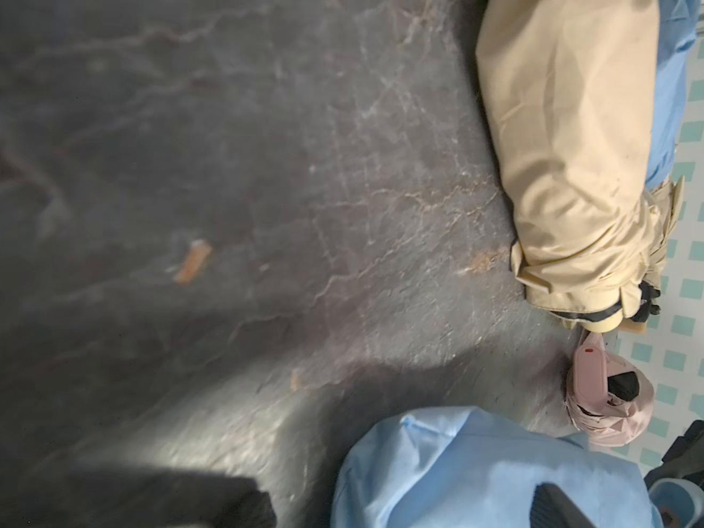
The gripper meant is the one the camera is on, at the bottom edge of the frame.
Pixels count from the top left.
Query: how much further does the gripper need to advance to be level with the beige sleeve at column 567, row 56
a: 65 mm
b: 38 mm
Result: a: 65 mm
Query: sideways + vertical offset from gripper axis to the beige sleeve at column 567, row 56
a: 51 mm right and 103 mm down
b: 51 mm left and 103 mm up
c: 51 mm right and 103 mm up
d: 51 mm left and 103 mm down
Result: c: 51 mm right and 103 mm up
